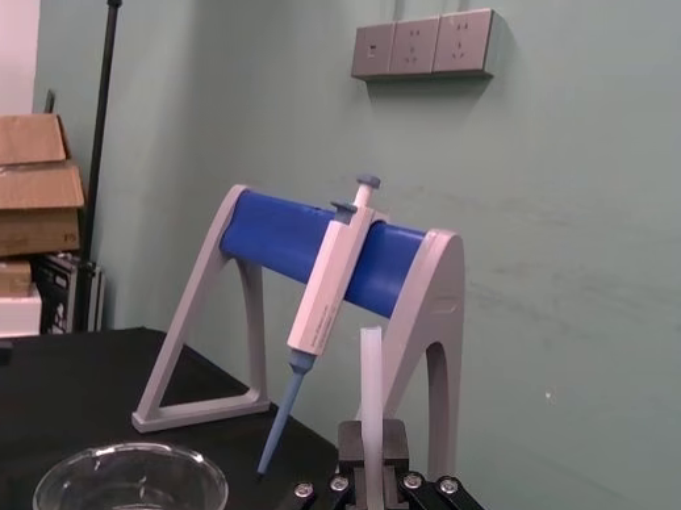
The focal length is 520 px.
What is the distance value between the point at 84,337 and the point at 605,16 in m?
0.861

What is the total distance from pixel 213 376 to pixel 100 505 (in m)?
0.440

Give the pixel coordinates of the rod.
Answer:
(371,385)

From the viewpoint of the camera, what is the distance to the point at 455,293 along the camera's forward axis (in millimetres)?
380

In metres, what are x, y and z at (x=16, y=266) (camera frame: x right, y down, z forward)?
(-1.084, 0.037, 1.717)

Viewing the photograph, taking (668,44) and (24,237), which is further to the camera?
(24,237)

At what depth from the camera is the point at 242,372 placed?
1.182 m

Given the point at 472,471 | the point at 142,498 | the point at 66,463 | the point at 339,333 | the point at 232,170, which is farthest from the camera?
the point at 232,170

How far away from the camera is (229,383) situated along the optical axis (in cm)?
72.2

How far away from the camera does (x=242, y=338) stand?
118.2 centimetres

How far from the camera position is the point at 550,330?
69.9 cm

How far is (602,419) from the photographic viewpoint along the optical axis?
0.651 m

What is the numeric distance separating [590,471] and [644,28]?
55.7cm

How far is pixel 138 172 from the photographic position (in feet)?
5.260

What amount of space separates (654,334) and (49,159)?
5.917 ft

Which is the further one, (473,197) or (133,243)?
(133,243)

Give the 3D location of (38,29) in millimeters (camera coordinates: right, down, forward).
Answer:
(-1410, -1054, 2381)

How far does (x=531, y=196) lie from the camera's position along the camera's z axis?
2.361ft
